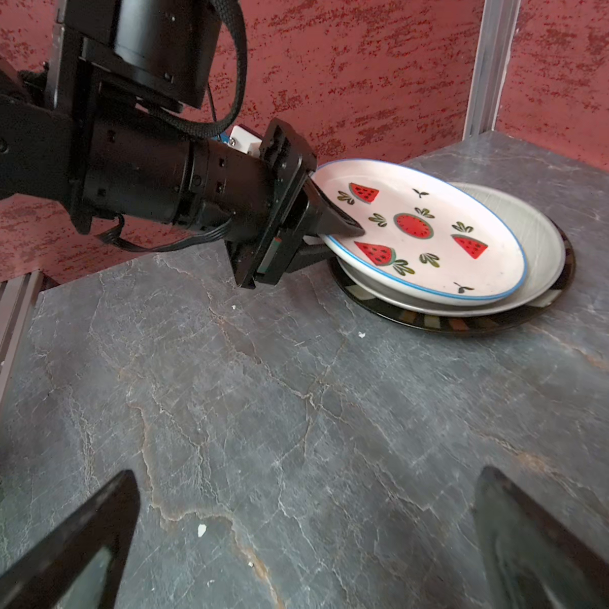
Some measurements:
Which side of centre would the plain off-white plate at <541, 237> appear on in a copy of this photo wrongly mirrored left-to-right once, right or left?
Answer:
left
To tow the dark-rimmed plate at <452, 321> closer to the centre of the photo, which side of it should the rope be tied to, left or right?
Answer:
left
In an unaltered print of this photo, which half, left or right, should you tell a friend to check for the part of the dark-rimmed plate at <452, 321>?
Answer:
right
